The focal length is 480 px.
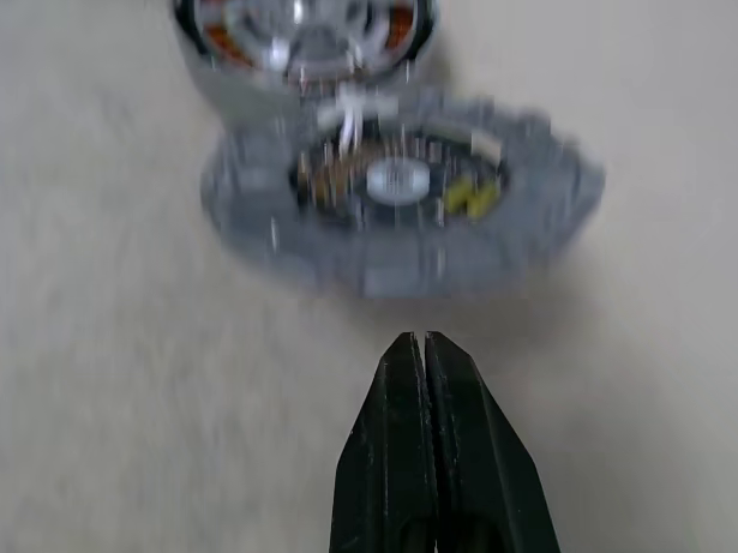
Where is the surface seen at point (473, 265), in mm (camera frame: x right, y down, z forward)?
(23, -2, 106)

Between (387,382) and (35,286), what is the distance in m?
0.118

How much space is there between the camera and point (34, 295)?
13.7 cm

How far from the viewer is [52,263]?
0.140m

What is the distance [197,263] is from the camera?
0.143 meters

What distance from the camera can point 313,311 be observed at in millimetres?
143

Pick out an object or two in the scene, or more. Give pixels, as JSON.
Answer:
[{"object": "lid", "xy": [405, 190]}]

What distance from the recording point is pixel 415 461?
0.063 meters

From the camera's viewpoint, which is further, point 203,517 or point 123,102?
point 123,102

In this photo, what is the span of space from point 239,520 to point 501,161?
11.1 cm

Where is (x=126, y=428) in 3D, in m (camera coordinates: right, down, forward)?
(-0.065, 0.041, 0.124)

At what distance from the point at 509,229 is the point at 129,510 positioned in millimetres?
116

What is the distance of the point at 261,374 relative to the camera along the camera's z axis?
134mm

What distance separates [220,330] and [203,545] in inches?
2.18

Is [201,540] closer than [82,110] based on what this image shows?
Yes

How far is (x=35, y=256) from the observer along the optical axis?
14.1 cm

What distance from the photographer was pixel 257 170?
4.56 inches
